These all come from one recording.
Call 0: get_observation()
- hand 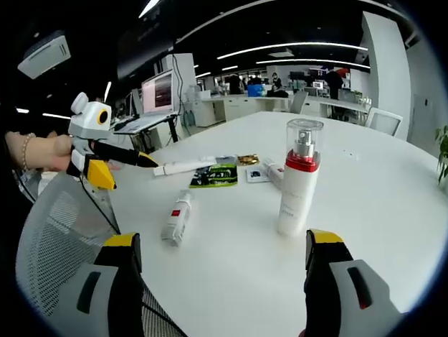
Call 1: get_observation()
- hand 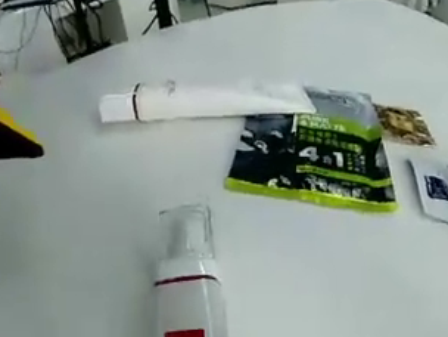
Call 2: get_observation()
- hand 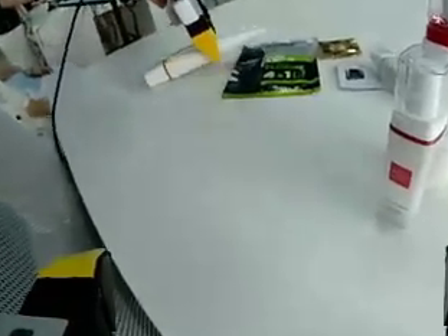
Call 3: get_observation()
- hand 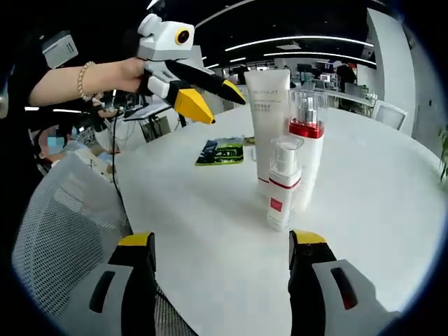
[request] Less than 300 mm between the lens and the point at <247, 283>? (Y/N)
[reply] Y
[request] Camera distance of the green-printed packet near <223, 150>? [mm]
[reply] Around 393 mm
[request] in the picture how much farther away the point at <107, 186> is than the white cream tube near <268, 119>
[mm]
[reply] Around 132 mm
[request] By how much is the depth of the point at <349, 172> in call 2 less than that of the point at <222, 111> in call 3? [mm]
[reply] 3493 mm
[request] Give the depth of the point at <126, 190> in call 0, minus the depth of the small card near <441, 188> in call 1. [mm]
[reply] 186 mm
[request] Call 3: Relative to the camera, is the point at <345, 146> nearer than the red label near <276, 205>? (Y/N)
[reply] N
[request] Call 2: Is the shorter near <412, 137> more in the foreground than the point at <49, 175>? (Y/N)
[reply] Y
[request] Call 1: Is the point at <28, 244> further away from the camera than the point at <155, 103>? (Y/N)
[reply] N
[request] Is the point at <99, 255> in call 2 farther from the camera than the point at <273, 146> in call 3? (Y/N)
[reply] N
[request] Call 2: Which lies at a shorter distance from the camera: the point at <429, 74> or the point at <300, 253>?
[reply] The point at <429, 74>
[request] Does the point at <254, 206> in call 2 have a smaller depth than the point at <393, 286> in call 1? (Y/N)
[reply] N
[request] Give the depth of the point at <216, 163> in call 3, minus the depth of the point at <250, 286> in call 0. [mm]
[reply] 200 mm
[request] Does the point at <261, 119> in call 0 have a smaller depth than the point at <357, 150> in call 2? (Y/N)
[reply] N
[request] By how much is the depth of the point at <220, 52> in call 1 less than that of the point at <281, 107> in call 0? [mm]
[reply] 2442 mm
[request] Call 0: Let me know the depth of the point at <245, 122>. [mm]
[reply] Around 851 mm
